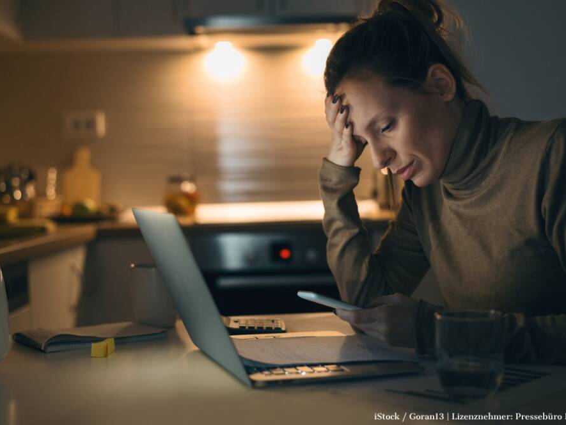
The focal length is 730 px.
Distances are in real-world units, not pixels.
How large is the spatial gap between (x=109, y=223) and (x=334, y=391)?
2.17 m

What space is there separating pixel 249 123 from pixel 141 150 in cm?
50

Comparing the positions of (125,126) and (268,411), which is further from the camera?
(125,126)

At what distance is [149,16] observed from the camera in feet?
9.78

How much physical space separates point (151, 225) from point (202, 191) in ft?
7.61

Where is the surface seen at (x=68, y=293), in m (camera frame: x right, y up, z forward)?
(-0.74, -0.28, 2.53)

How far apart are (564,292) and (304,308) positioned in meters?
1.46

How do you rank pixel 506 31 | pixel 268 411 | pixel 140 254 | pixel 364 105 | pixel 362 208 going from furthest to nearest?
pixel 362 208
pixel 140 254
pixel 506 31
pixel 364 105
pixel 268 411

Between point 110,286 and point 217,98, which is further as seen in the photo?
point 217,98

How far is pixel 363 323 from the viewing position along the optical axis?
3.46ft

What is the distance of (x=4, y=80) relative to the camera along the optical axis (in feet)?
10.8

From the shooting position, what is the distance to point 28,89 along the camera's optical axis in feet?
10.8

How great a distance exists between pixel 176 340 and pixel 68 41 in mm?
2197

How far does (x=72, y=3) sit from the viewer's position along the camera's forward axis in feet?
9.80

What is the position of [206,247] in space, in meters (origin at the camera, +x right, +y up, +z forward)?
(-0.28, -0.13, 2.72)

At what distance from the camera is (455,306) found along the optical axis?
1.37 meters

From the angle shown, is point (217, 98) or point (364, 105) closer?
point (364, 105)

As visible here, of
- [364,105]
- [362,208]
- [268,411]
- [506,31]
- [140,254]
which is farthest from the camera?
[362,208]

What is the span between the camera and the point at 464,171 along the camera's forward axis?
4.26 ft

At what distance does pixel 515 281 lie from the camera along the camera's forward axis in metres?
1.25

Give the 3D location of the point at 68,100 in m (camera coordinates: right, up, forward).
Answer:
(-0.96, 0.50, 3.29)

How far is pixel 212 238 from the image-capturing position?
2725mm

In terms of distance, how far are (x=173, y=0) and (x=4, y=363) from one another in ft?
7.24
